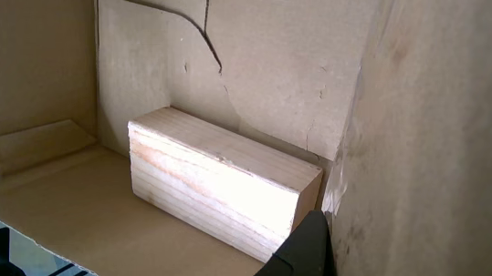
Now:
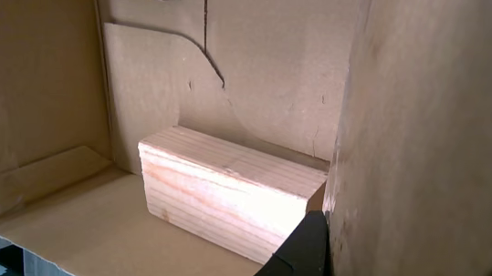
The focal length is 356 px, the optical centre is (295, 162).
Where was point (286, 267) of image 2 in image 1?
on the gripper
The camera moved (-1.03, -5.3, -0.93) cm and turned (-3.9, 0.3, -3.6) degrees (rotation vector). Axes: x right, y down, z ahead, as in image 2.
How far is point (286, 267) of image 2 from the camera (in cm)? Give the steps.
Same point in image 1: it moves with the camera, so can't triangulate
Estimated depth ≈ 6.8 cm
